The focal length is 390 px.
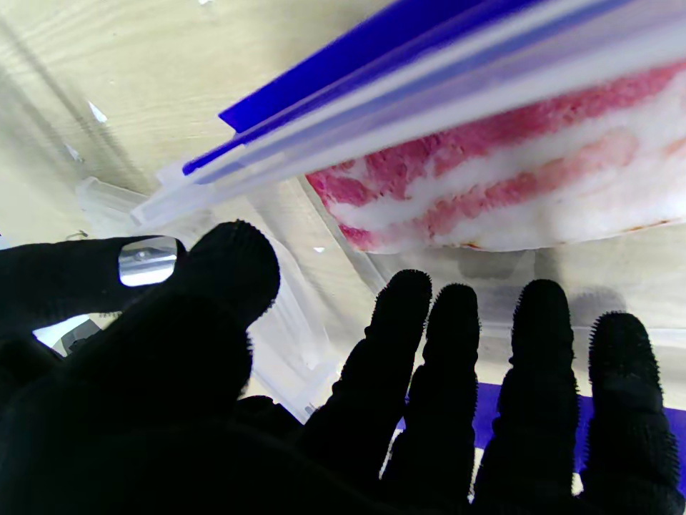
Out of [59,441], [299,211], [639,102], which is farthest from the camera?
[299,211]

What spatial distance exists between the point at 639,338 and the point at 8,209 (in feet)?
1.810

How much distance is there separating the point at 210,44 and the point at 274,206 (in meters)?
0.069

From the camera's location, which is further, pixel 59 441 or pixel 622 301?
pixel 622 301

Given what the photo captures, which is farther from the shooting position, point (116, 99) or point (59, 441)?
point (116, 99)

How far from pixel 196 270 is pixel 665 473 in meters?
0.119

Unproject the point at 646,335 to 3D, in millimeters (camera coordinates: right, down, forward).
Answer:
(88, 23, 104)

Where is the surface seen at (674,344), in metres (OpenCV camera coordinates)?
(0.110, 0.029, 0.117)

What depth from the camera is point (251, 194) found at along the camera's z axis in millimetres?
190

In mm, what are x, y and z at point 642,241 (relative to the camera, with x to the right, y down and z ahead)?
(86, -5, 103)

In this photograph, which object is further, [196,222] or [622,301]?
[196,222]

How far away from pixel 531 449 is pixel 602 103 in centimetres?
8.7

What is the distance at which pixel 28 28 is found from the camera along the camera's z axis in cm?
20.3

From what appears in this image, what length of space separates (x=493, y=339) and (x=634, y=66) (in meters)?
0.114

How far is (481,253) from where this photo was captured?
136 millimetres

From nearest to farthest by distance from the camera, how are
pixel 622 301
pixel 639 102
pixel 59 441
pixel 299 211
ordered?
pixel 59 441 → pixel 639 102 → pixel 622 301 → pixel 299 211

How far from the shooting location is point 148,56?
0.552ft

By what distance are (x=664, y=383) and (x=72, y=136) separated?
32.9 centimetres

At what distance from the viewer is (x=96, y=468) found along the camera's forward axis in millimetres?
52

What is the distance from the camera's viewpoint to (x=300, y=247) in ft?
0.657

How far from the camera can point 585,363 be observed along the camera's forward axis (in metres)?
0.134

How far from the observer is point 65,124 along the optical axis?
0.815 feet

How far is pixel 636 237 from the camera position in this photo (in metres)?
0.103
